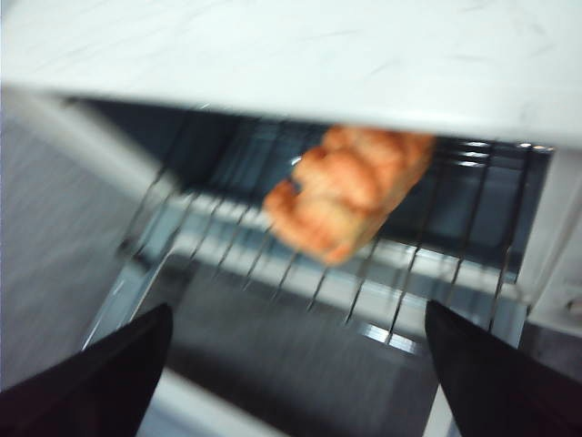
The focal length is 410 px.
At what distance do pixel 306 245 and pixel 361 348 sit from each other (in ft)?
0.35

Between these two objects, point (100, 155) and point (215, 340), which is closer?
point (100, 155)

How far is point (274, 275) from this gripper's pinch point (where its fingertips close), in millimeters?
212

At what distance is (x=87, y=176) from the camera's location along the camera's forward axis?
47.7 centimetres

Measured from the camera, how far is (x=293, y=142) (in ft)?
1.21

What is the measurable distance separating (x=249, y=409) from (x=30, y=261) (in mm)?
311

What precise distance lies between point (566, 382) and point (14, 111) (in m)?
0.30

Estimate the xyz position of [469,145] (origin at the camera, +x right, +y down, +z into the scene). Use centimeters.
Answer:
(12.6, -5.3, 30.2)

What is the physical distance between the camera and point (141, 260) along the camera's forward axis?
0.39m

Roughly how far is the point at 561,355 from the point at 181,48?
26.1 centimetres

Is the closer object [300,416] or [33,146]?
[300,416]

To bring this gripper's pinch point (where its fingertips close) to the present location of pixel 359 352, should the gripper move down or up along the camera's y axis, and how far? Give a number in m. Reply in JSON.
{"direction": "down", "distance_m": 0.064}

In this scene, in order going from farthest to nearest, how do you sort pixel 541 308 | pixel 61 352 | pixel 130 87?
pixel 61 352 > pixel 541 308 > pixel 130 87

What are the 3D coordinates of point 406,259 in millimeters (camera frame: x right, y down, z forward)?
(69, 27, 262)

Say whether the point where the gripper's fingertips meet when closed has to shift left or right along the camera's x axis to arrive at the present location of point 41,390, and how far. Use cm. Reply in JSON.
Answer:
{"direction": "left", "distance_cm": 4.9}

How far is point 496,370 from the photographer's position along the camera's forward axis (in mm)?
84

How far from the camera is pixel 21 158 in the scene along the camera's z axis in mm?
543

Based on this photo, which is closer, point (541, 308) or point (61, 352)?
point (541, 308)

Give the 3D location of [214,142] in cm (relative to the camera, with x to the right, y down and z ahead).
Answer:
(-7.7, -6.9, 37.7)

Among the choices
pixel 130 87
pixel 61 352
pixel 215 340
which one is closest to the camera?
pixel 130 87

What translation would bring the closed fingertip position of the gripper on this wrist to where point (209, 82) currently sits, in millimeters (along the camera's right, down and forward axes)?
(-32, -77, 20)

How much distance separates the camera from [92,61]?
0.586 feet

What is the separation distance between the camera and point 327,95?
121mm

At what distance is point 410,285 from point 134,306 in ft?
0.80

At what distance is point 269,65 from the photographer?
5.33 inches

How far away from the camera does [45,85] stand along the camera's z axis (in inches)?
7.39

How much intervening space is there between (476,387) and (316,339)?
8.41 inches
